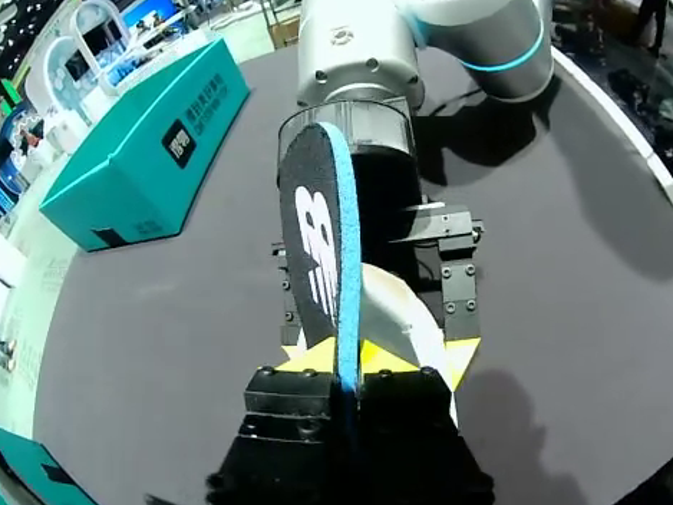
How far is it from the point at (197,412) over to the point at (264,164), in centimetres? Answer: 31.0
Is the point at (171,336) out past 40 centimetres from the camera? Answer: no
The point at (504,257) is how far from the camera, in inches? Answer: 8.9
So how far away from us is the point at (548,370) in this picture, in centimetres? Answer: 16.9
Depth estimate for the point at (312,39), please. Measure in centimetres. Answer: 18.2
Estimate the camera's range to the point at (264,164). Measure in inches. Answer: 15.3
